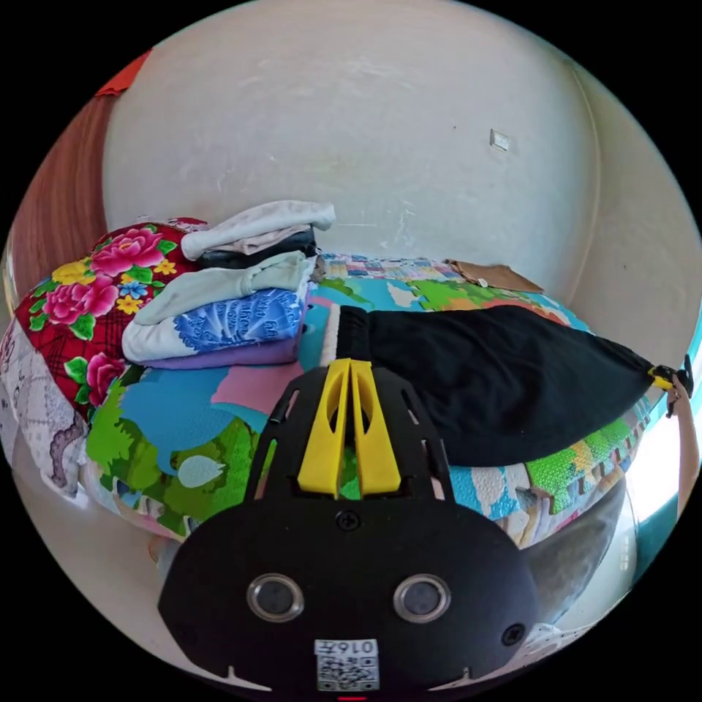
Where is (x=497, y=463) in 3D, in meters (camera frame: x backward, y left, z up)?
(-0.201, -0.184, -0.135)

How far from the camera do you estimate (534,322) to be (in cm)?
40.6

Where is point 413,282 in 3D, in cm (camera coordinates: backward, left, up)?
(-68.7, -21.7, 26.5)

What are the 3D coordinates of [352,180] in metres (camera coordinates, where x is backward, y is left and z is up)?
(-0.702, 0.002, 0.769)

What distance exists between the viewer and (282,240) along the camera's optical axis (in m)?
0.516

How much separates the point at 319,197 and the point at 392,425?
1.006 metres

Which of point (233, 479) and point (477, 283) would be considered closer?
point (233, 479)

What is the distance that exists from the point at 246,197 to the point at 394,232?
72.3cm

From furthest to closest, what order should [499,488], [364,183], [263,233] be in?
[364,183] > [263,233] > [499,488]

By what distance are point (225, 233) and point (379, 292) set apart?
0.489 meters

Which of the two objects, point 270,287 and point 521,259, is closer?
point 270,287

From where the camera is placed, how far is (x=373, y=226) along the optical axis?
33.62 inches

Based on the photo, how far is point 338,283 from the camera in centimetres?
65.9

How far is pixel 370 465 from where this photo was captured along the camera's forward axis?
0.215 feet

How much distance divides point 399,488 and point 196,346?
35.2 cm

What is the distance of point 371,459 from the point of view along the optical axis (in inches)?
2.65

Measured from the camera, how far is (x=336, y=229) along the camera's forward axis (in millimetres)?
857

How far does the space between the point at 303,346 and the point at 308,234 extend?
1.205 feet

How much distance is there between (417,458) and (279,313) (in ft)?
0.882

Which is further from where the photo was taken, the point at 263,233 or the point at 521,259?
the point at 521,259

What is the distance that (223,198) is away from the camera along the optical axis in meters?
0.676

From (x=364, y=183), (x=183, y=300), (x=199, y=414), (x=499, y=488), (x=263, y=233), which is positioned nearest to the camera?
(x=499, y=488)

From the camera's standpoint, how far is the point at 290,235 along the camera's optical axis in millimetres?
515
